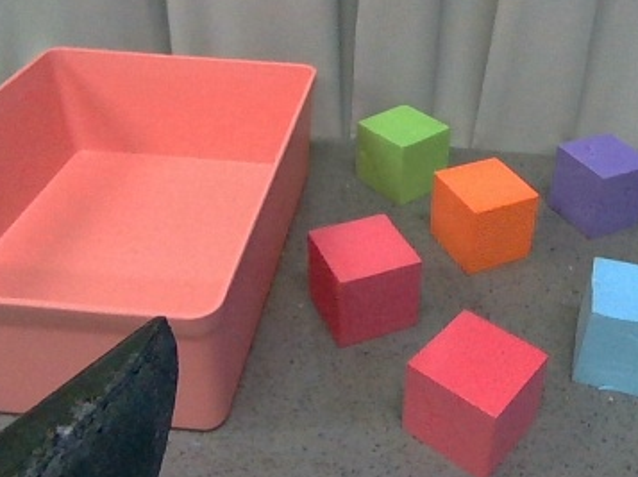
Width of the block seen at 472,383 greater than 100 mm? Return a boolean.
false
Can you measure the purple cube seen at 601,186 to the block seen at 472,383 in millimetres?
approximately 256 mm
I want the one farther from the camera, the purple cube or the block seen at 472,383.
the purple cube
